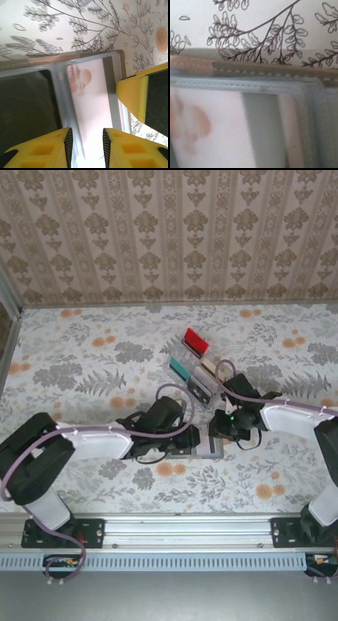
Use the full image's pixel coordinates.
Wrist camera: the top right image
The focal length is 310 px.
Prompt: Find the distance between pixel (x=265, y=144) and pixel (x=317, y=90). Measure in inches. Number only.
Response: 1.0

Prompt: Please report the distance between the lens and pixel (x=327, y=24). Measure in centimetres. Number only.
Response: 8.2

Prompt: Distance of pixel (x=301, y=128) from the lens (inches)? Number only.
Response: 3.4

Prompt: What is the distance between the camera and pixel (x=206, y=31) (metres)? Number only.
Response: 0.109

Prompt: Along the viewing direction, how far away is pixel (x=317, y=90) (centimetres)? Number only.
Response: 8.4

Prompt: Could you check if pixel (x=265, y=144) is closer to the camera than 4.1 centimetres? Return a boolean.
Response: false

